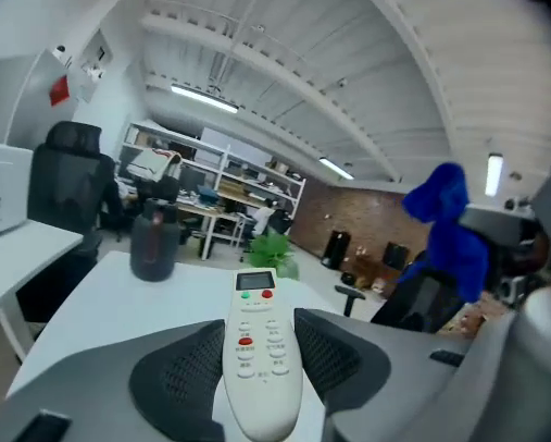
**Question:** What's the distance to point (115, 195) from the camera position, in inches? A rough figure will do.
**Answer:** 57

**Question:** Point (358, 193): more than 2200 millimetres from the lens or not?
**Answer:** yes

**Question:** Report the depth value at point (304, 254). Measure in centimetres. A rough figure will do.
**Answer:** 502

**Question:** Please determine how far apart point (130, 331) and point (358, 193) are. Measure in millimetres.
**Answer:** 5338

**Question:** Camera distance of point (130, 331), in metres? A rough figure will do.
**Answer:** 0.19

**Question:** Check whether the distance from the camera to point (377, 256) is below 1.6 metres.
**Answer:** no

